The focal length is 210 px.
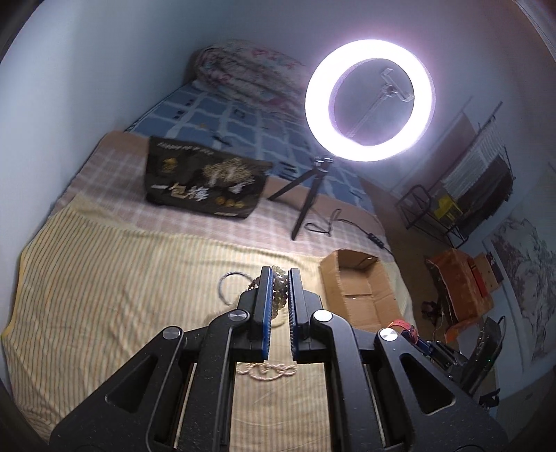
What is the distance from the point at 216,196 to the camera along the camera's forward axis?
0.412m

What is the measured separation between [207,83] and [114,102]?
25.27 inches

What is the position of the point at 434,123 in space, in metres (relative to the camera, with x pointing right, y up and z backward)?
(1.552, 0.947, -1.550)

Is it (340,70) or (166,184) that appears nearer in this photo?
(340,70)

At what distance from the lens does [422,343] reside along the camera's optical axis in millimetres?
225

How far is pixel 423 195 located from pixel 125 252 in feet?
8.601

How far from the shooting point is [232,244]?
0.407m

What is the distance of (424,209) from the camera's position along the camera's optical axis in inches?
67.65

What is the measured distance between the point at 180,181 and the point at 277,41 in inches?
50.06

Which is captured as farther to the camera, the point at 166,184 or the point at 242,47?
the point at 242,47

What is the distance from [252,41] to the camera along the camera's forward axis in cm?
100.8

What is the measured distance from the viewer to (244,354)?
6.3cm

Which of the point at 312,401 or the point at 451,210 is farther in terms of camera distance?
the point at 451,210

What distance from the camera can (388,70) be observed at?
0.265 m

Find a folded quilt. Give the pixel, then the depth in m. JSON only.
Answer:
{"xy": [243, 66], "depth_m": 0.845}

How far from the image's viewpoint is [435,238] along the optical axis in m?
2.167

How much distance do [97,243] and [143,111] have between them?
0.565 meters

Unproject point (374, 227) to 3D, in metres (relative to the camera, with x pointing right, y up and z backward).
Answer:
(0.365, -0.031, -0.756)
